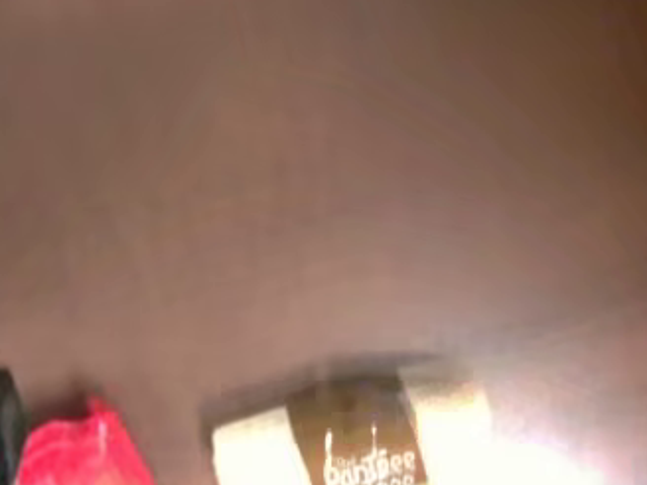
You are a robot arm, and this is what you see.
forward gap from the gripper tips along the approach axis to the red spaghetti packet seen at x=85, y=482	6 inches
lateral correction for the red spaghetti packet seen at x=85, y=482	left
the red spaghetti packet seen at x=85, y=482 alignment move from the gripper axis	5 inches left and 9 inches down
